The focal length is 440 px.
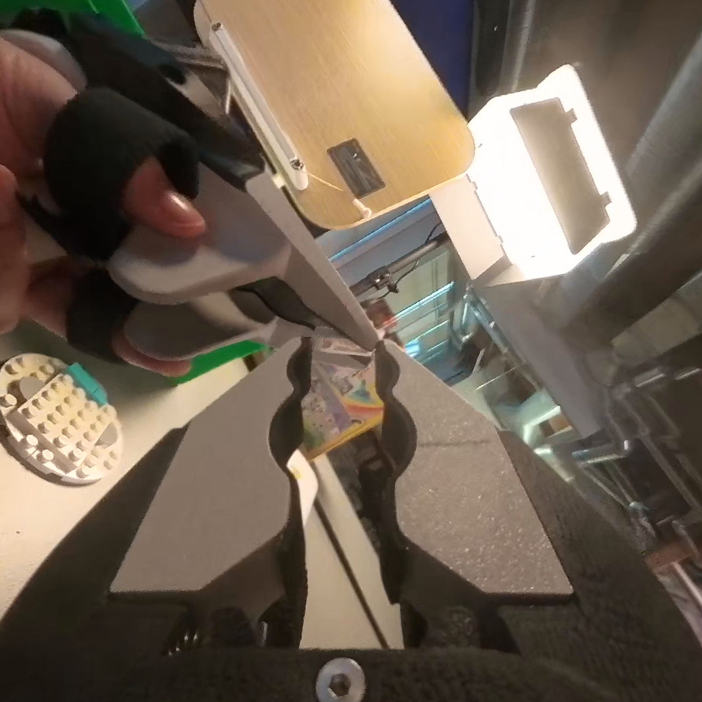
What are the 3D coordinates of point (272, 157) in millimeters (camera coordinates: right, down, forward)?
(-89, -213, 509)

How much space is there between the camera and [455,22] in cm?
175.5

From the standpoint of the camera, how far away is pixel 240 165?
13.9 centimetres

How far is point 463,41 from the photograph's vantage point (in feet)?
6.042

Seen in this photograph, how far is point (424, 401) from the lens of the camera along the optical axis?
103 mm

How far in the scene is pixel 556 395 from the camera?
15.795 feet

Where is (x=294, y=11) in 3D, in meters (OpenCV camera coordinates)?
(-0.069, -0.408, 0.564)

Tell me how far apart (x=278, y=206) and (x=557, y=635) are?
0.127m

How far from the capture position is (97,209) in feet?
0.378

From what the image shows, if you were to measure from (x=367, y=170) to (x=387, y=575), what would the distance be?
20.15 inches

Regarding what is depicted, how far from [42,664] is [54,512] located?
134 mm

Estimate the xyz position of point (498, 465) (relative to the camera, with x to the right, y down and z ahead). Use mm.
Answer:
(29, 23, 84)

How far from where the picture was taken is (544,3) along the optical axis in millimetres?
2943

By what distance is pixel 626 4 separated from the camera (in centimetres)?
272.2

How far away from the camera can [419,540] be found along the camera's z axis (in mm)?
69
